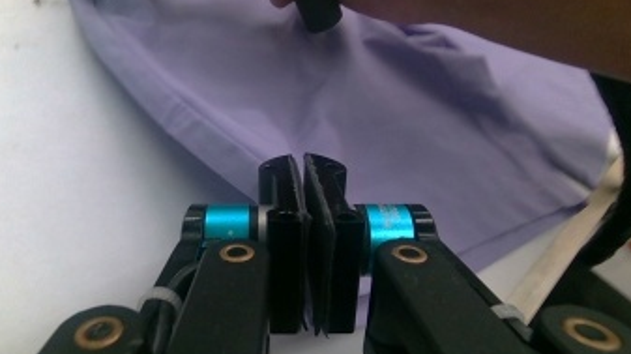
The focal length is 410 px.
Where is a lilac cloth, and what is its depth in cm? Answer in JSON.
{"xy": [461, 124], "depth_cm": 24.2}
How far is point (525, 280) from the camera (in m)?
0.185
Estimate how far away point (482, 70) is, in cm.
25.5
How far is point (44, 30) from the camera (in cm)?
20.5
